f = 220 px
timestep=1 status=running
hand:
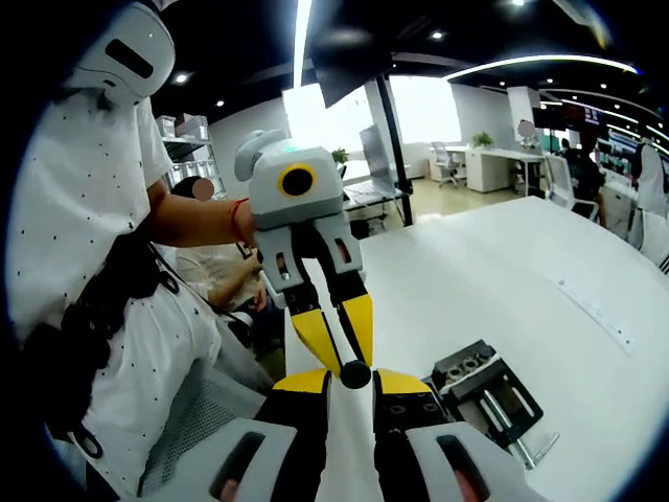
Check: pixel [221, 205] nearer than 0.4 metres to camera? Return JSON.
{"estimate": true}
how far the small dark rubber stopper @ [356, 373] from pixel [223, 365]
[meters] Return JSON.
{"estimate_m": 0.24}
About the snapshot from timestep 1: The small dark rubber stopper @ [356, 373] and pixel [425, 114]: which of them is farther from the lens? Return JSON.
{"estimate": "pixel [425, 114]"}
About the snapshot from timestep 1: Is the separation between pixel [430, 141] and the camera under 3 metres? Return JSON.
{"estimate": false}
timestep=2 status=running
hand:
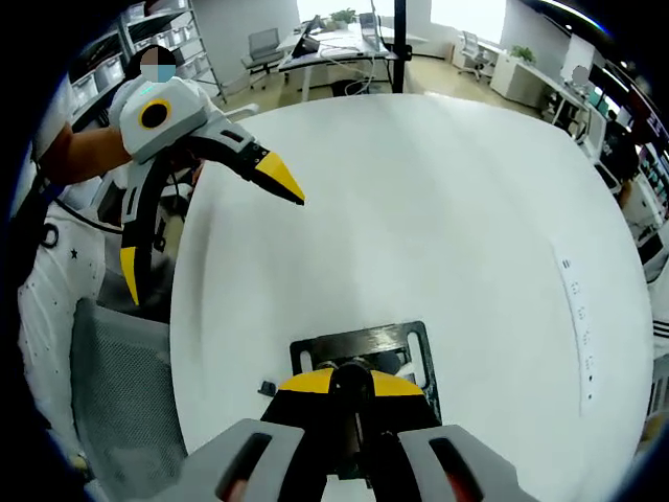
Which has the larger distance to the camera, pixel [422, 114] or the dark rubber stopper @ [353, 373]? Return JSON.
{"estimate": "pixel [422, 114]"}
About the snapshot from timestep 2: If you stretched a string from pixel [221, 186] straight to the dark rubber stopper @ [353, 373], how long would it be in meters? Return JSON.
{"estimate_m": 0.35}
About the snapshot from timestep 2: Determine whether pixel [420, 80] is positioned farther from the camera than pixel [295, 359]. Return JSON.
{"estimate": true}
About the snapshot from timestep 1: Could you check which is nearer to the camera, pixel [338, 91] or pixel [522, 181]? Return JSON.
{"estimate": "pixel [338, 91]"}
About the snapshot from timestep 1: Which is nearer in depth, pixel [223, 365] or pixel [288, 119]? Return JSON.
{"estimate": "pixel [223, 365]"}
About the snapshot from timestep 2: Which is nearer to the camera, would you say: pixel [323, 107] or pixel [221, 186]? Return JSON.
{"estimate": "pixel [221, 186]"}
